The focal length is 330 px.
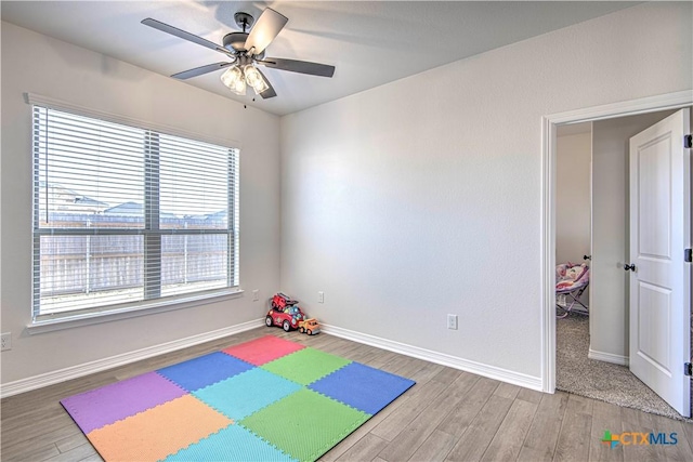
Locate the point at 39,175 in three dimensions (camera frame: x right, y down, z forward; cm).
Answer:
(-243, -44, 259)

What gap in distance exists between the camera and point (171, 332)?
3.36 m

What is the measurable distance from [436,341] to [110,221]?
10.5 ft

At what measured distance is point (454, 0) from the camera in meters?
2.14

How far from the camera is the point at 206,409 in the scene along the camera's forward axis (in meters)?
2.26

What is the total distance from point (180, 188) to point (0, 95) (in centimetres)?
143

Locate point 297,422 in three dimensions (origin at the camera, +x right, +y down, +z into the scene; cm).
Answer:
(-32, 124, 211)

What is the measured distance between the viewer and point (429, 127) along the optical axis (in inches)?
124

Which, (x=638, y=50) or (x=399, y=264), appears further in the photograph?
(x=399, y=264)

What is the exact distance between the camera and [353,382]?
2662 mm

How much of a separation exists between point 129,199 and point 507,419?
11.8 ft

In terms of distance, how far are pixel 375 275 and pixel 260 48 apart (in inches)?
93.4

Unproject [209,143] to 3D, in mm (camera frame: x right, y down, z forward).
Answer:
(-1540, -986, 3682)

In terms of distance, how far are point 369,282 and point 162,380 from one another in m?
2.09

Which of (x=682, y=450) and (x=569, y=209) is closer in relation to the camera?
(x=682, y=450)

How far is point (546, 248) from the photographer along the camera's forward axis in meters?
2.53

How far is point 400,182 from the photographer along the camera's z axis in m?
3.35

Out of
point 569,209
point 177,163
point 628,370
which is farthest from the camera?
point 569,209

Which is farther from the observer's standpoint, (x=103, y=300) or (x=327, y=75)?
(x=103, y=300)

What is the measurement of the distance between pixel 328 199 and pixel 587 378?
9.88 ft

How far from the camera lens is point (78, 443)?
1.93 m

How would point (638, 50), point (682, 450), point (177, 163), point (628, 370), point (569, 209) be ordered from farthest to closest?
point (569, 209)
point (177, 163)
point (628, 370)
point (638, 50)
point (682, 450)

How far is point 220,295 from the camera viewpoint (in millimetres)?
3758
